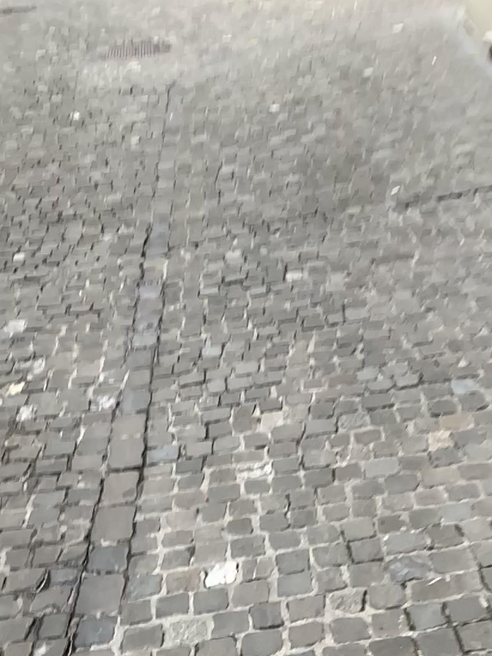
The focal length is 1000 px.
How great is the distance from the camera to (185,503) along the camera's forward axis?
9.72ft

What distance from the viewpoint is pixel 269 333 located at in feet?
13.1

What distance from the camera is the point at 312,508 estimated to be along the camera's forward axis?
9.37ft

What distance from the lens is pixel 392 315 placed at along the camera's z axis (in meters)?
4.01

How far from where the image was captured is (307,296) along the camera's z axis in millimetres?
4297

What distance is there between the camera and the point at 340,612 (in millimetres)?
2408

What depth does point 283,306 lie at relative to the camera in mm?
4233
